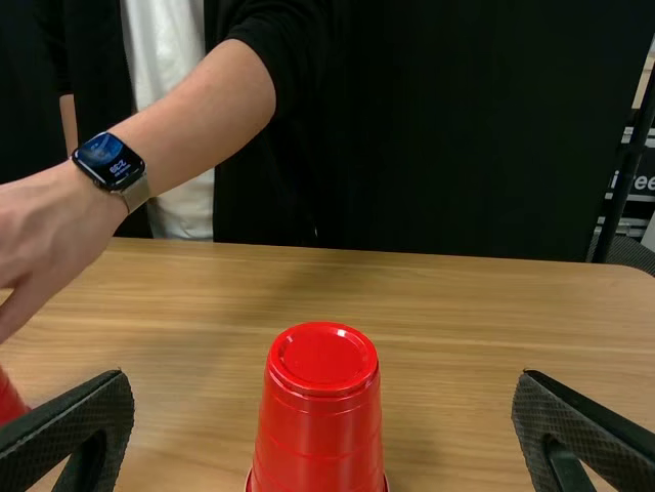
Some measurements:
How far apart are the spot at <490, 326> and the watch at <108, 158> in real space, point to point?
About 422 mm

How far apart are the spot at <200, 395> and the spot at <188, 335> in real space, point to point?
About 91 mm

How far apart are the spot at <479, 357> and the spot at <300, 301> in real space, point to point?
About 213 mm

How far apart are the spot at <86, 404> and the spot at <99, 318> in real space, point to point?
About 424 mm

